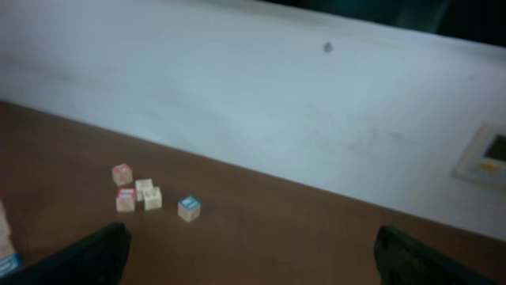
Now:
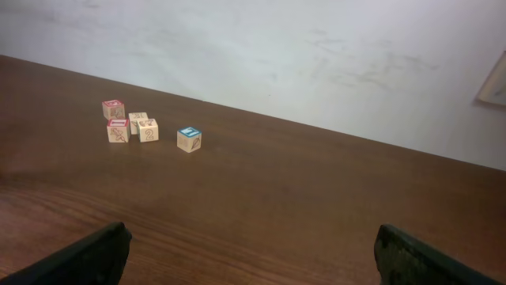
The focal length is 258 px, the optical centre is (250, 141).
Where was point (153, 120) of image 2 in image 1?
[157, 189]
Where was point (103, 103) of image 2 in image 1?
[113, 169]
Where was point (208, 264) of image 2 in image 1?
out of view
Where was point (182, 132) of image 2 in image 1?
[183, 203]
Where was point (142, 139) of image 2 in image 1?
[147, 207]
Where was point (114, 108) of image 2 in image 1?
[122, 175]
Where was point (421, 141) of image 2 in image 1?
[405, 204]
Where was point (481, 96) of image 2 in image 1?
[458, 171]
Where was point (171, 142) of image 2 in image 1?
[173, 209]
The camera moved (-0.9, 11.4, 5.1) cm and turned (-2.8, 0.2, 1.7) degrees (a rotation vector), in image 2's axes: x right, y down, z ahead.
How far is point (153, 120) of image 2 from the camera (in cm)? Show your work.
Same point in image 1: (157, 189)
Lens distortion: small
Without the rotation = (157, 189) rotated by (2.8, -0.2, -1.7) degrees = (158, 179)
Disparity in y = 179 - 120 = 59 px
Pixels from centre = 179 - 141 = 38 px
Depth = (focal length · move down - pixels from centre · move ahead) / disparity = (258 · 11.4 - 38 · 5.1) / 59 = (2941.2 - 193.8) / 59 = 2747.4 / 59 = 46.6 cm
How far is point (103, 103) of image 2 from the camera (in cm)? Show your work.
Same point in image 1: (113, 169)
Lens distortion: small
Without the rotation = (113, 169) rotated by (2.8, -0.2, -1.7) degrees = (113, 160)
Disparity in y = 160 - 103 = 57 px
Pixels from centre = 160 - 141 = 19 px
Depth = (focal length · move down - pixels from centre · move ahead) / disparity = (258 · 11.4 - 19 · 5.1) / 57 = (2941.2 - 96.9) / 57 = 2844.3 / 57 = 49.9 cm
